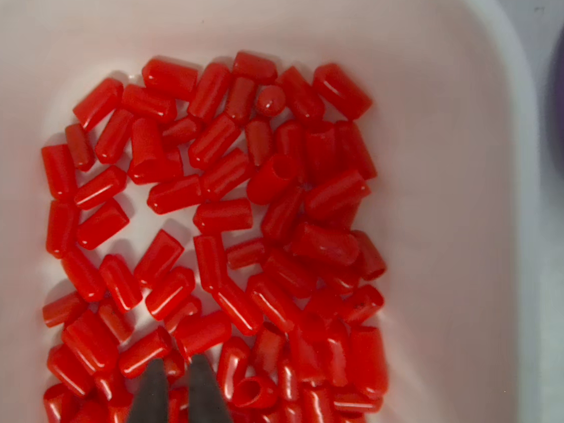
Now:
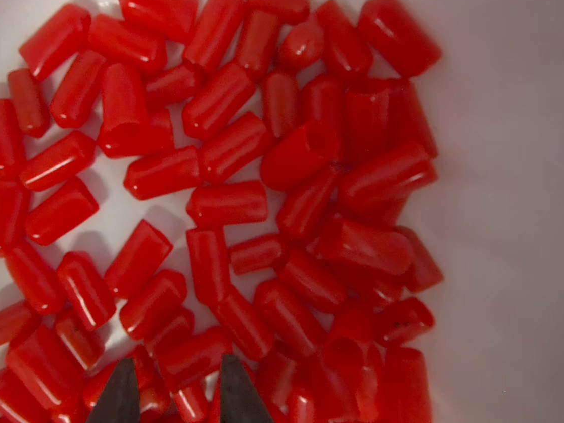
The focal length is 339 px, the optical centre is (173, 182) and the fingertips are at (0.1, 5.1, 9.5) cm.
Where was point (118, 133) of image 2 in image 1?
[143, 167]
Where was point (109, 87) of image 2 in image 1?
[136, 134]
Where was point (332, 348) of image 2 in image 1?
[307, 326]
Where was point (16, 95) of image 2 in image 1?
[71, 142]
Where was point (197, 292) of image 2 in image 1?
[203, 283]
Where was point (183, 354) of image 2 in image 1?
[193, 330]
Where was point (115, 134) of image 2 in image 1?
[141, 167]
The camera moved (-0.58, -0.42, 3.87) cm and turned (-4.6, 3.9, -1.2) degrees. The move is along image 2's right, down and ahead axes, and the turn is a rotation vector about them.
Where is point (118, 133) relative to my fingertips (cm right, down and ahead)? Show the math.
In image 1: (143, 167)
Lens distortion: small
With the camera's turn undone = (143, 167) rotated by (4.6, -3.9, 1.2) degrees = (120, 138)
Parallax in y = 138 - 133 = 5 px, too small to triangulate
Estimated depth ~ 10.0 cm
Right of the camera = (x - centre x) * depth / focal length = (118 - 173) * 10.0 / 339 = -1.6 cm
Down from the camera = (y - centre y) * depth / focal length = (133 - 182) * 10.0 / 339 = -1.4 cm
Offset = (right, down, depth) - fingertips = (-1.6, -1.4, 10.0) - (0.1, 5.1, 9.5) = (-1.7, -6.5, 0.5) cm
Is that point where the fingertips would close? no
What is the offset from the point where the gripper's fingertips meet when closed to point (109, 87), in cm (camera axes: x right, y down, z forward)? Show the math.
In image 1: (136, 134)
Lens distortion: small
With the camera's turn undone = (136, 134) rotated by (4.6, -3.9, 1.2) degrees = (113, 104)
Parallax in y = 104 - 87 = 17 px
Pixels from centre = 104 - 182 = -78 px
Depth = (focal length * move down - pixels from centre * move ahead) / parallax = (339 * (-0.42) - (-78) * 3.87) / 17 = (-142.38 - (-301.86)) / 17 = 159.48 / 17 = 9.4 cm
Right of the camera = (x - centre x) * depth / focal length = (109 - 173) * 9.4 / 339 = -1.8 cm
Down from the camera = (y - centre y) * depth / focal length = (87 - 182) * 9.4 / 339 = -2.6 cm
Offset = (right, down, depth) - fingertips = (-1.8, -2.6, 9.4) - (0.1, 5.1, 9.5) = (-1.9, -7.7, -0.1) cm
Is that point where the fingertips would close? no
